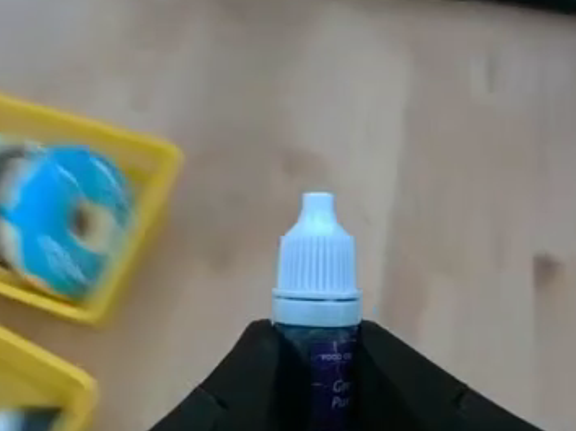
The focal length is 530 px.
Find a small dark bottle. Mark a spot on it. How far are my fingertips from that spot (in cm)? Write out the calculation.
Where the fingertips would meet: pixel (312, 340), depth ≈ 11.0 cm
Small dark bottle: pixel (314, 293), depth ≈ 9.7 cm
Forward = object depth − fingertip depth = 9.7 − 11.0 = -1.3 cm
Right of the fingertips ≈ -0.1 cm
Down from the fingertips ≈ -1.1 cm
Straight-line distance = √(forward² + right² + down²) = √((-1.3)² + (-0.1)² + (-1.1)²) = 1.7 cm
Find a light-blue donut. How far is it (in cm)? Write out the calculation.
Pixel: (69, 186)
Edge pixels: (27, 278), (100, 157)
Size in the image = √((100 − 27)² + (278 − 157)²) = 141 px
Real size ≈ 7.4 cm
Distance from the camera = focal length × real size / size in the image = 530 × 7.4 / 141 = 27.8 cm
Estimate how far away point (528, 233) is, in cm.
34.2
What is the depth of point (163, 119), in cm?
38.4
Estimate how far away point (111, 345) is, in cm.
30.0
